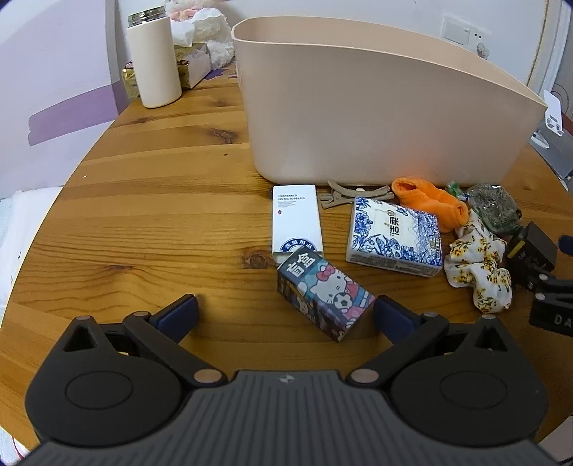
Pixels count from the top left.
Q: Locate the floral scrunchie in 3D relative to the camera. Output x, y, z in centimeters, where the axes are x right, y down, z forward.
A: (12.7, 2.3, 14.3)
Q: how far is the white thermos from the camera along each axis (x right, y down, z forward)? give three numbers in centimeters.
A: (-18.3, -23.5, 27.8)
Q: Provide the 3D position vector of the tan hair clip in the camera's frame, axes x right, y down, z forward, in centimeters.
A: (4.5, -2.9, 20.6)
